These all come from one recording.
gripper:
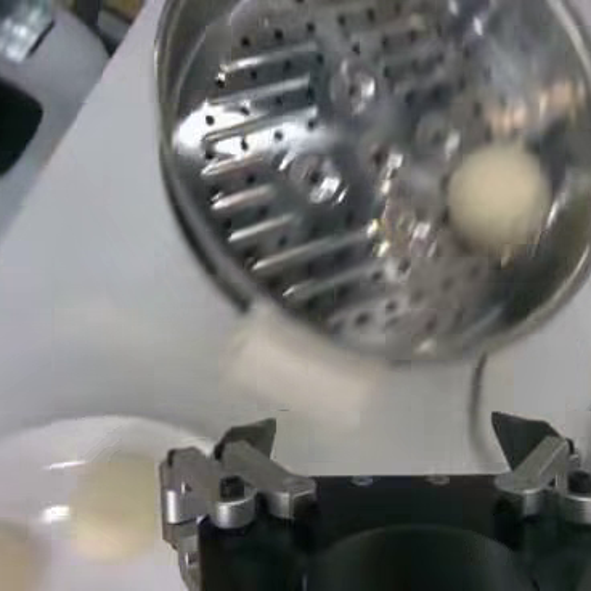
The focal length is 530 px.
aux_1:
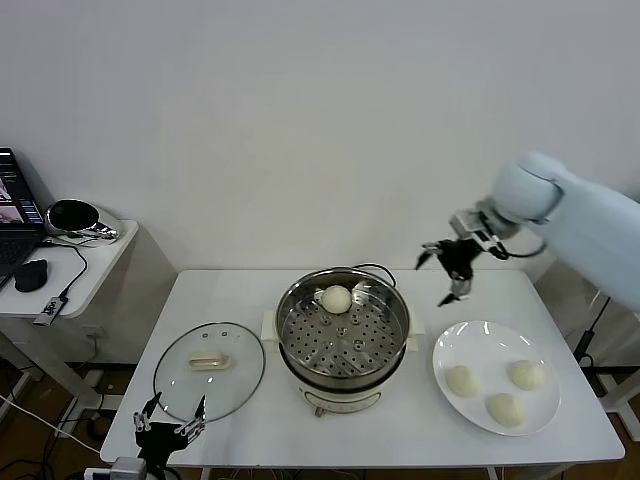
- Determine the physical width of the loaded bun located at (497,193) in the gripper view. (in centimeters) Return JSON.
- {"result_cm": 7.0}
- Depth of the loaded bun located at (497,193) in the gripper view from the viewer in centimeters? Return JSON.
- {"result_cm": 36.0}
